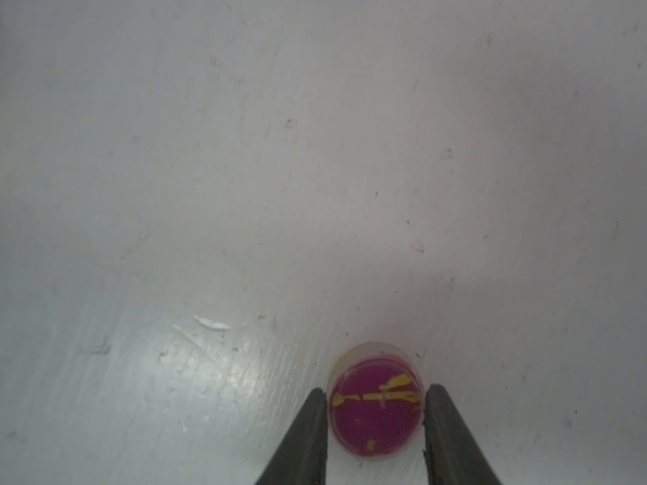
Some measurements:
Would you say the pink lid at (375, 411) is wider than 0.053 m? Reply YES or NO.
NO.
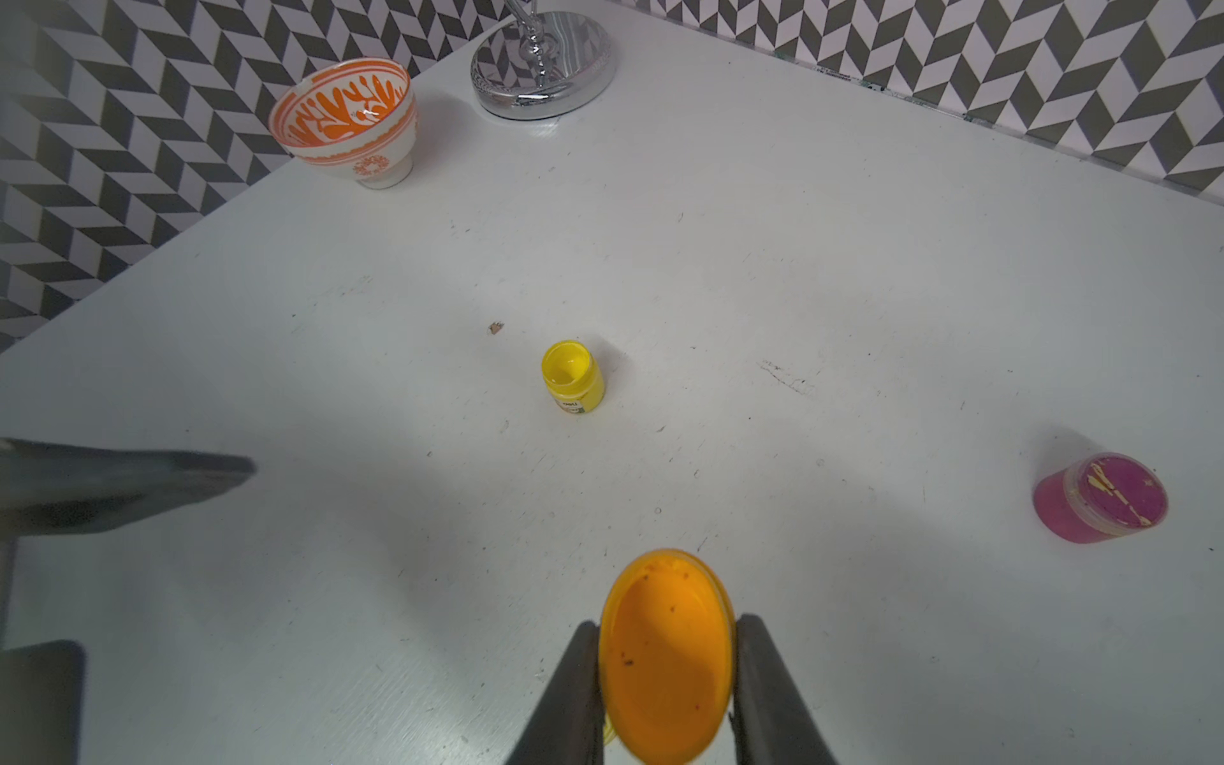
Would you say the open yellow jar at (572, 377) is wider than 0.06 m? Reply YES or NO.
NO.
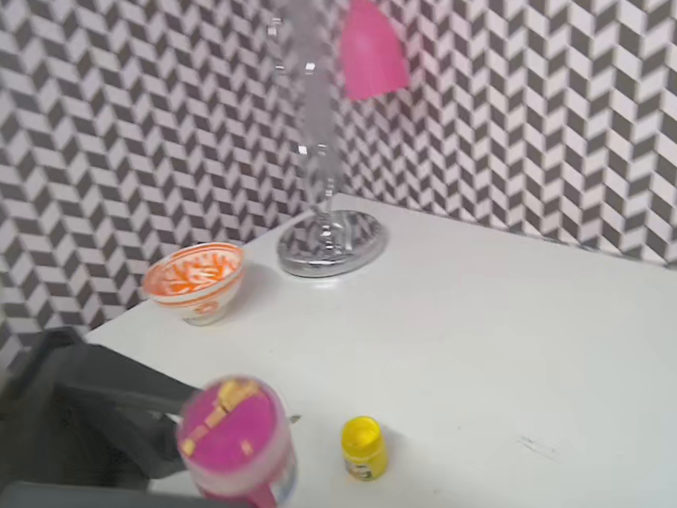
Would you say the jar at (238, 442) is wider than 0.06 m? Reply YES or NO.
NO.
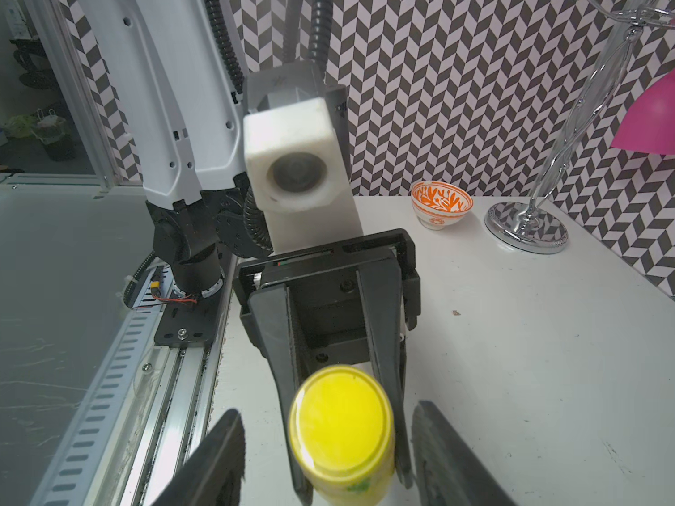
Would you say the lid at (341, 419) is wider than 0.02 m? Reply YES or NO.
YES.
